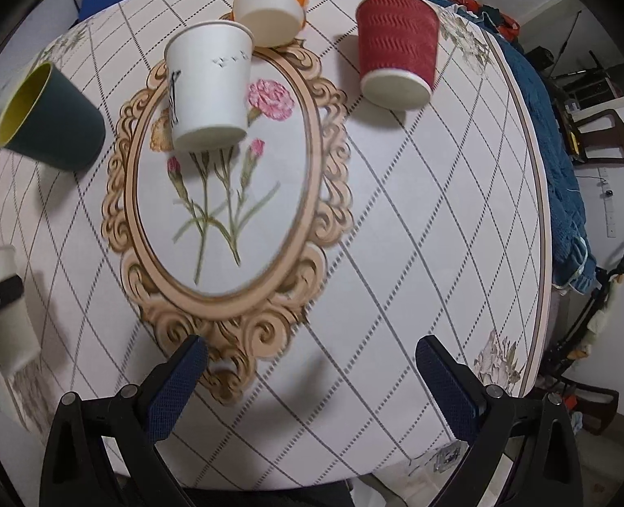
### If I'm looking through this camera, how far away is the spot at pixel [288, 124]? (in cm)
19.0 centimeters

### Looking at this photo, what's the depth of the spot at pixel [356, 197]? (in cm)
20.1 centimeters

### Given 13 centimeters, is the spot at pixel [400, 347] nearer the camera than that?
Nope

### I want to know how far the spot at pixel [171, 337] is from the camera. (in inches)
6.8 inches

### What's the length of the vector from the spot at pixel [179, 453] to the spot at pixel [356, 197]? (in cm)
30.6 centimeters

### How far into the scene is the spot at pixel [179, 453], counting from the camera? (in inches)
6.6 inches

